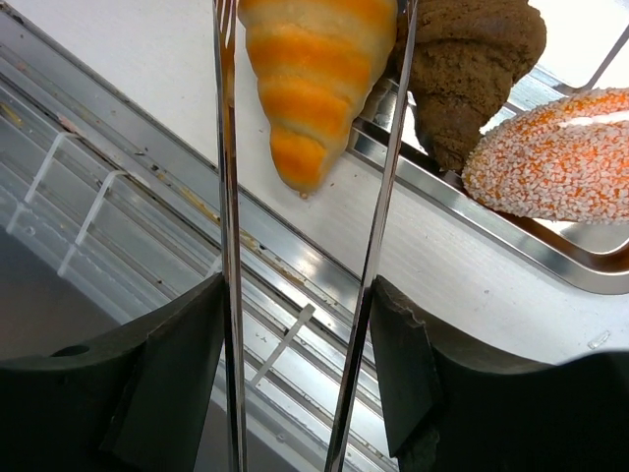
Query: In a mirror-image copy of the picture, is the dark brown pastry located at (477, 46) farther right than the orange striped croissant located at (317, 53)?
Result: no
Query: If the dark brown pastry located at (477, 46) is going to bump into the orange striped croissant located at (317, 53) by moving sideways, it has to move which way in the picture, left or right?
Result: left
